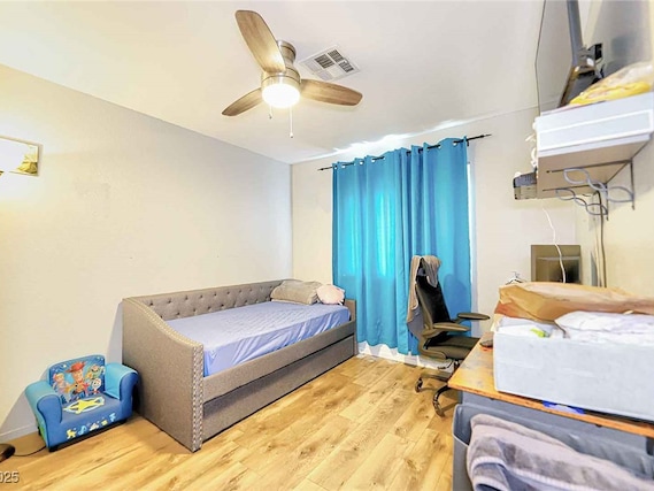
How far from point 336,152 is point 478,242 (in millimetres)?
2009

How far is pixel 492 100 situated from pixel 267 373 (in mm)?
2943

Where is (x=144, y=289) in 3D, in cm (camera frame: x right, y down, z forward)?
(-166, 40, 259)

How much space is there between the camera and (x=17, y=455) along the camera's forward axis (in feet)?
5.75

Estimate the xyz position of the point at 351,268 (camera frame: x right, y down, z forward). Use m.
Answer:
(0.30, 0.28, 3.58)

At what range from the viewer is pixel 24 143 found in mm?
1957

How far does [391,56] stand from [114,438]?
124 inches

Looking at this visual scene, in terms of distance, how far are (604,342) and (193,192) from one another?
3.19m

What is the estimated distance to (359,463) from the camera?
1.74m

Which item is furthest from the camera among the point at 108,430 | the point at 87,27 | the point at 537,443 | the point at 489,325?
the point at 489,325

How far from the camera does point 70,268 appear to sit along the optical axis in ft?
7.11

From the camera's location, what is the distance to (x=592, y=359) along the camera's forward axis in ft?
2.63

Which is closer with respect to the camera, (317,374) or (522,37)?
(522,37)

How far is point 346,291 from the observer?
362 centimetres

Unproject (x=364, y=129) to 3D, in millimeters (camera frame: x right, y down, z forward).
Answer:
(393, -1210, 3017)

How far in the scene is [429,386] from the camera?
2696 millimetres

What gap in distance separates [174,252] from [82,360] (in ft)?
3.61

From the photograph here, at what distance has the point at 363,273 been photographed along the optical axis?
3.48m

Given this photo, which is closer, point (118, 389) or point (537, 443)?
point (537, 443)

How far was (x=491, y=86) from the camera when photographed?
7.43 ft

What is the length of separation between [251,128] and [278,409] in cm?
262

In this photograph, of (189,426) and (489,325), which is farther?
(489,325)

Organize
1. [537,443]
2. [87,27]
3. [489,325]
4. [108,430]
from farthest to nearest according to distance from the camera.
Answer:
[489,325] > [108,430] > [87,27] > [537,443]
